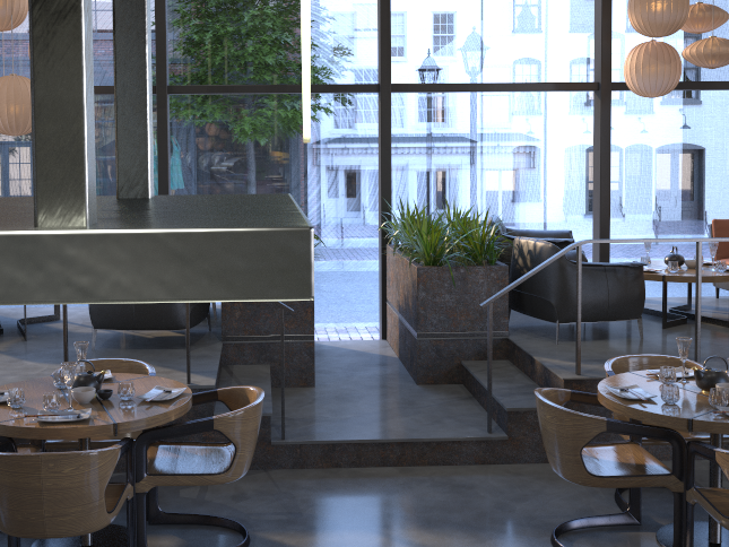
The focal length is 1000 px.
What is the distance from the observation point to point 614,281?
7.47 metres

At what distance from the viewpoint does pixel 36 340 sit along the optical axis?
7534 millimetres

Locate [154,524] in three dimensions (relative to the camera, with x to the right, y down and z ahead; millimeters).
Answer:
(-1114, 1329, 5334)

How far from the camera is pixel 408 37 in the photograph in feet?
85.8

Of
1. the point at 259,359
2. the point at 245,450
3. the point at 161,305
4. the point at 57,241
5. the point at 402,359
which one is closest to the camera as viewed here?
the point at 57,241

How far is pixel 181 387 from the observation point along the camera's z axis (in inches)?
204

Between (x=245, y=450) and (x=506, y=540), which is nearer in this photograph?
(x=245, y=450)

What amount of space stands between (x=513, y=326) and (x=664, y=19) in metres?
2.67

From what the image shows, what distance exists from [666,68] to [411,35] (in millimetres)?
18412

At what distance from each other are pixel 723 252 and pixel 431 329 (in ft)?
11.4

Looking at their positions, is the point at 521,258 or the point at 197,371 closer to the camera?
the point at 197,371

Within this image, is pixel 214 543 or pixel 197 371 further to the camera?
pixel 197 371

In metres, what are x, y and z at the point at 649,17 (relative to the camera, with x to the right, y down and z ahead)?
(2.22, -2.00, 7.88)

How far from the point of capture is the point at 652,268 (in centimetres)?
831

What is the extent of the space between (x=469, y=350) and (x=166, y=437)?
11.3ft

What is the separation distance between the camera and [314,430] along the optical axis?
21.3ft

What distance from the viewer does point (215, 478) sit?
15.8 ft

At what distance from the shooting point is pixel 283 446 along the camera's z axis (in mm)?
6256

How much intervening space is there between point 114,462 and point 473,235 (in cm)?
419

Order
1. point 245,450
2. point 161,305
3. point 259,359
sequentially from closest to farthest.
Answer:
point 245,450, point 161,305, point 259,359

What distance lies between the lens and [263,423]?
6.23 meters

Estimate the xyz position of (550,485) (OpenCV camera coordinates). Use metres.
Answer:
(1.08, 1.23, 6.04)

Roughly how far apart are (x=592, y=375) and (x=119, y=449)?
3295mm
